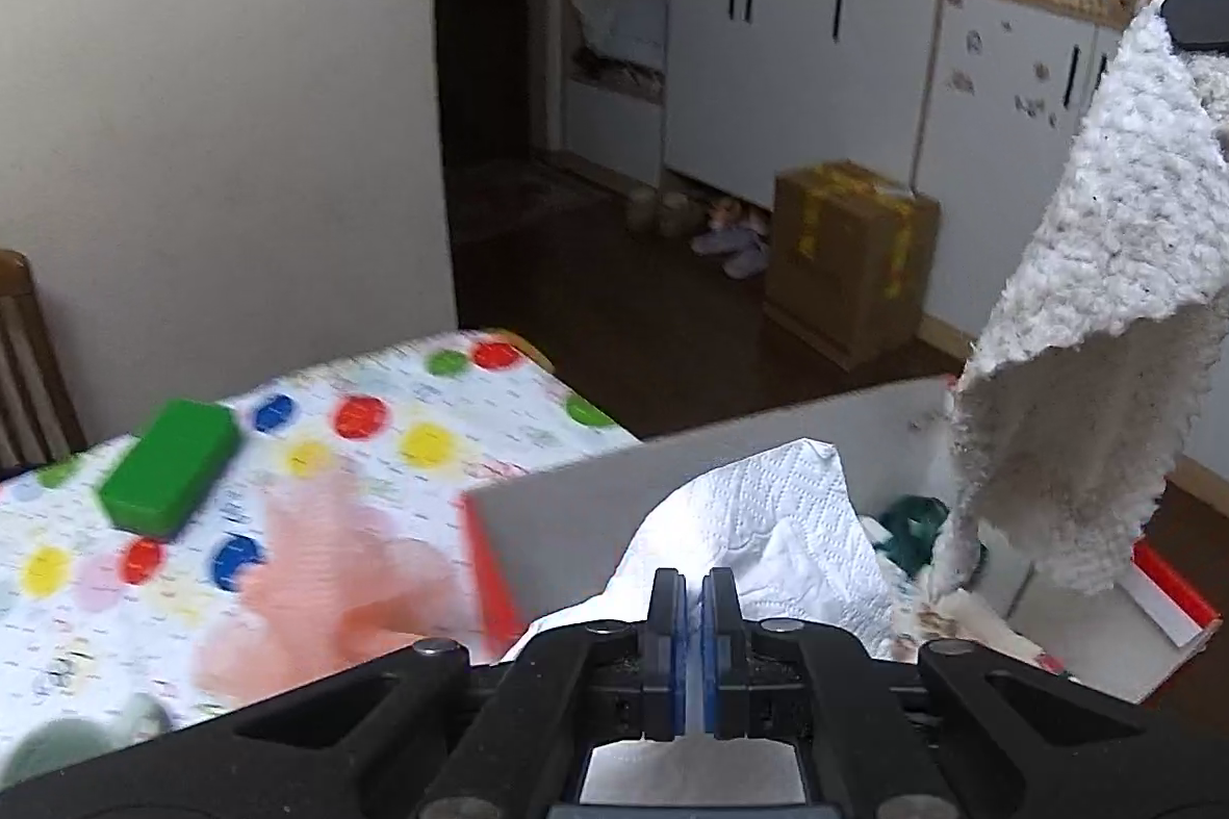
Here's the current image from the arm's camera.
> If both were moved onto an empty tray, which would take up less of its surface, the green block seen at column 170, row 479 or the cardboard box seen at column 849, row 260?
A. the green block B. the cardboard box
A.
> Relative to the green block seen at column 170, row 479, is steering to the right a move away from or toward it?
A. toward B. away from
B.
